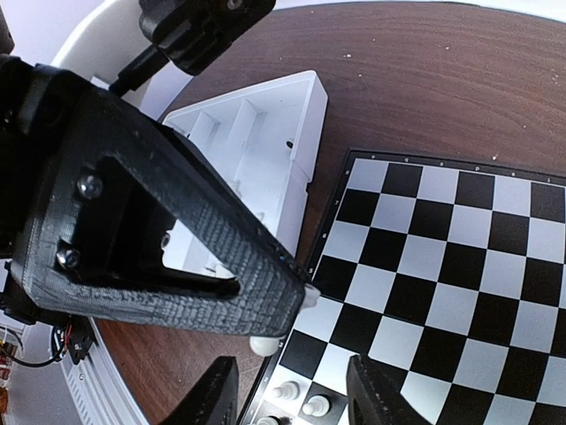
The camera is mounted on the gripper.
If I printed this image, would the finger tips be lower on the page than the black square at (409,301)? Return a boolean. True
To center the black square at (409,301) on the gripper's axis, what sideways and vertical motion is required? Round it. Right by 8 centimeters and down by 5 centimeters
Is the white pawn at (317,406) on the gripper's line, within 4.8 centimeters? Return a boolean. False
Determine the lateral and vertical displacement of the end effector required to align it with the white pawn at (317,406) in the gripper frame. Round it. Right by 2 centimeters and down by 11 centimeters
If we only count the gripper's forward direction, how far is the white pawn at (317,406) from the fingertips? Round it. About 5 centimeters
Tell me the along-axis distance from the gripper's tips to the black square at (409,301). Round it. About 9 centimeters
